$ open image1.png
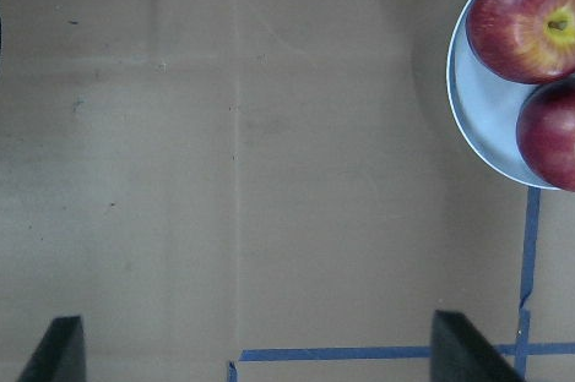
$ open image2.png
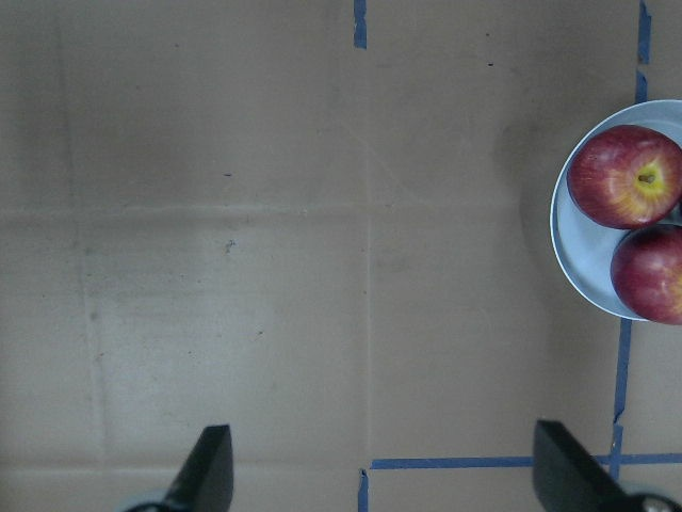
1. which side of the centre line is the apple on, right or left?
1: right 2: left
1
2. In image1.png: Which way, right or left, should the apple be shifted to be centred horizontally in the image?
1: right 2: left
2
